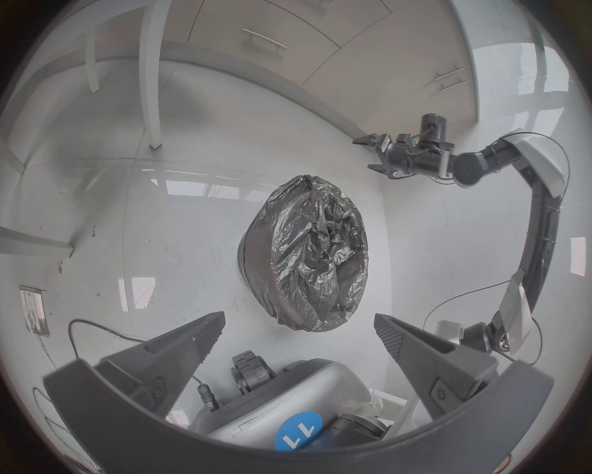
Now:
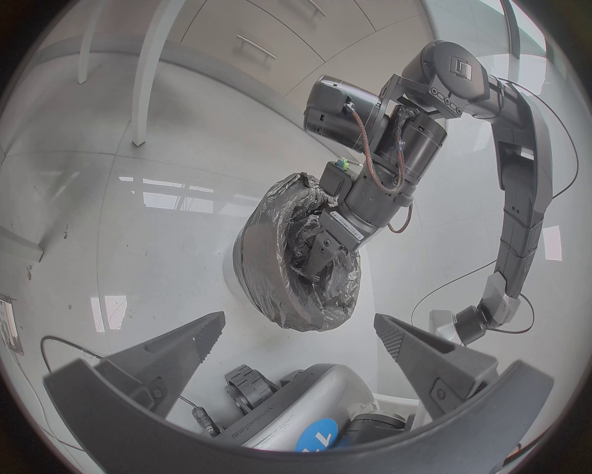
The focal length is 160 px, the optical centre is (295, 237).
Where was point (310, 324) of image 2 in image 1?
[301, 325]
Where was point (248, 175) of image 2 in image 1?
[264, 170]
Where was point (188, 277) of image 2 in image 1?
[204, 269]
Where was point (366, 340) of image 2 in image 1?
[378, 337]
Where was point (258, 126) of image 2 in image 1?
[275, 118]
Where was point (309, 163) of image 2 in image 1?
[330, 153]
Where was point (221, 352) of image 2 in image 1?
[231, 336]
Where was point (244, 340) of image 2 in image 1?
[253, 328]
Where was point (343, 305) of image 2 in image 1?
[342, 308]
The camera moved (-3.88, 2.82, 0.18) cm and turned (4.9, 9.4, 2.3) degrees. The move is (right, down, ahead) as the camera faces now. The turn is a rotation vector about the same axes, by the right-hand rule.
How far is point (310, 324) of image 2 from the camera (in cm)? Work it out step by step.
Match in image 1: (301, 325)
Lens distortion: too large to triangulate
Depth by eye ≈ 18.9 cm
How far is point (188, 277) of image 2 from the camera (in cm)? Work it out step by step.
Match in image 1: (204, 269)
Lens distortion: too large to triangulate
Depth by eye ≈ 30.2 cm
